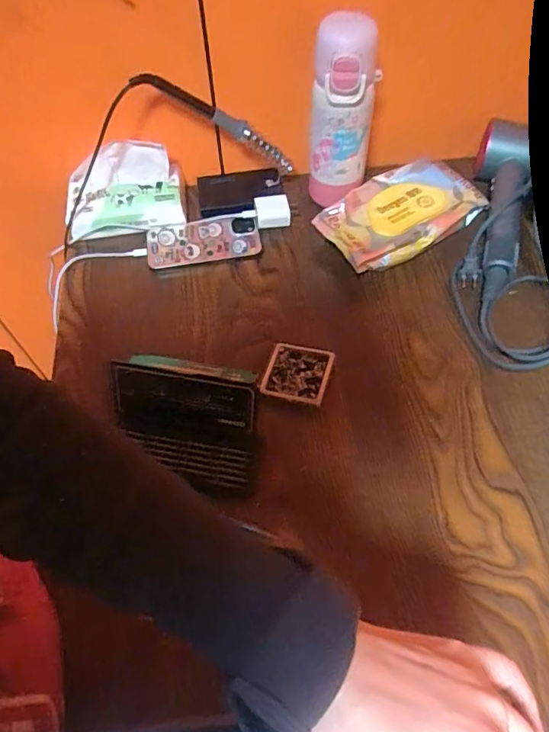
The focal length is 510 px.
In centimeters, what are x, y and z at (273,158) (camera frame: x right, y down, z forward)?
(-0.1, -24.5, 60.3)

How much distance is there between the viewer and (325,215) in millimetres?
575

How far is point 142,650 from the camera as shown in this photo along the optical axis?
0.797ft

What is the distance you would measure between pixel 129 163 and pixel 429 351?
40.8cm

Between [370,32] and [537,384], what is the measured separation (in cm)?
36.3

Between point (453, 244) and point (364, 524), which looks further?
point (453, 244)

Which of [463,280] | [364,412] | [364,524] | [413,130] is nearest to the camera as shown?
[364,524]

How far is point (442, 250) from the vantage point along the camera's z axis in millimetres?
598

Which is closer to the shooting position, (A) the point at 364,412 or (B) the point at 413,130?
(A) the point at 364,412

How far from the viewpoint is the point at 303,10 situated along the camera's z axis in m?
0.624

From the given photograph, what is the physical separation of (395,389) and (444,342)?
83 mm

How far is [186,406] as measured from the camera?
501 millimetres

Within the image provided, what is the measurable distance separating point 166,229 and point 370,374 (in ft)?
1.004

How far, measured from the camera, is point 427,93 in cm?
66.8

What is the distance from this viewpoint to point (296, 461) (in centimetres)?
48.8

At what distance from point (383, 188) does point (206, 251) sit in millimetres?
223

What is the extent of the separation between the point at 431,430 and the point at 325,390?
0.365ft

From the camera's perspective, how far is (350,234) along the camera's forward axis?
569 mm

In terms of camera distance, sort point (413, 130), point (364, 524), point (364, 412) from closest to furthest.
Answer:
point (364, 524), point (364, 412), point (413, 130)

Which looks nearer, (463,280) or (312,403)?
(312,403)

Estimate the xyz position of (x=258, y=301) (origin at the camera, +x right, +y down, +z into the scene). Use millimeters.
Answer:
(-18, -74, 585)

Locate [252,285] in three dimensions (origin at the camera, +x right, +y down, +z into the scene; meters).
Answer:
(-0.026, -0.093, 0.591)

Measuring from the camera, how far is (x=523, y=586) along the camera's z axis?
432mm
